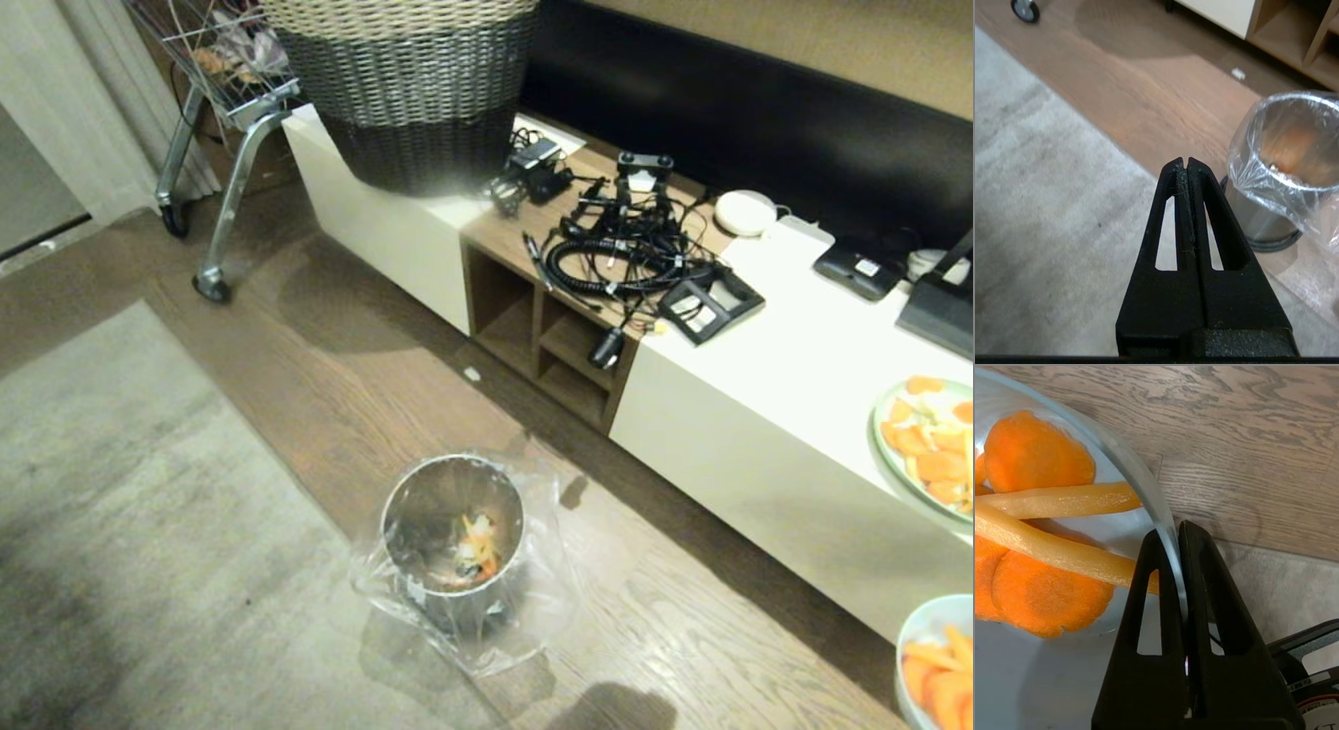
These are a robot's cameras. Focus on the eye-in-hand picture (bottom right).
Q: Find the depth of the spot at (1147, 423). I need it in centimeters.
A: That's 67.2 cm.
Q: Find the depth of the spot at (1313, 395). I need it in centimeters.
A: That's 66.3 cm.
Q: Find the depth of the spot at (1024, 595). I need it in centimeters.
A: That's 13.1 cm.
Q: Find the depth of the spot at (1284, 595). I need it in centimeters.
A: That's 86.0 cm.
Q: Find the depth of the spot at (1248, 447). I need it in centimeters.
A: That's 70.0 cm.
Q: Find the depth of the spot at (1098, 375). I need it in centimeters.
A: That's 63.5 cm.
